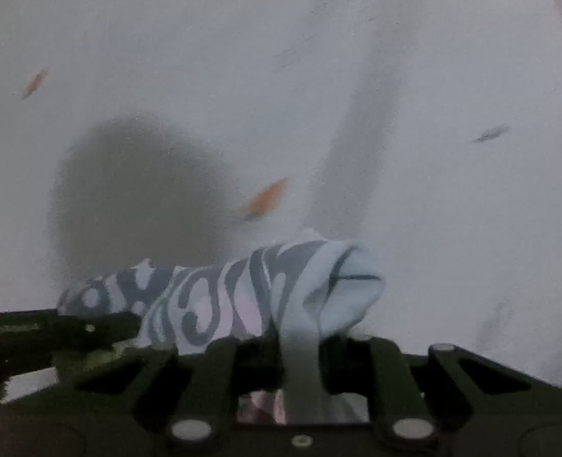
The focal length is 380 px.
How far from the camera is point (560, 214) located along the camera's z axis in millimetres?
350

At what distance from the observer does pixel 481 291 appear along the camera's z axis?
0.371m

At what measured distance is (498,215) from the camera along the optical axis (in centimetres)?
36.3

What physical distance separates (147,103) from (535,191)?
473 mm

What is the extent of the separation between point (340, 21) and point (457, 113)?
16.7cm

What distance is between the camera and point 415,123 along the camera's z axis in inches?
14.67

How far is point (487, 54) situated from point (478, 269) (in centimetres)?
24.6

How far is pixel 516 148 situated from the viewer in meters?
0.355

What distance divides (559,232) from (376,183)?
0.231 meters

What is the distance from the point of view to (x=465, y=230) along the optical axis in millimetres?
369

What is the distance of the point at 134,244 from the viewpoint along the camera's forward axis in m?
0.451

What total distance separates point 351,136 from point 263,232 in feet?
0.456

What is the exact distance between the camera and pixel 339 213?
39.5 cm

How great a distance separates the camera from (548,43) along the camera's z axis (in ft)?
1.087

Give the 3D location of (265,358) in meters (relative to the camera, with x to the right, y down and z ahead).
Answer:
(-0.004, 0.034, 0.096)

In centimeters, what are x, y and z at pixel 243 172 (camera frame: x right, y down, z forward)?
(-4.2, -6.1, 41.2)

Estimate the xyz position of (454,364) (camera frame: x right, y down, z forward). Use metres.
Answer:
(0.041, 0.033, 0.079)

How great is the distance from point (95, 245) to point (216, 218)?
184mm
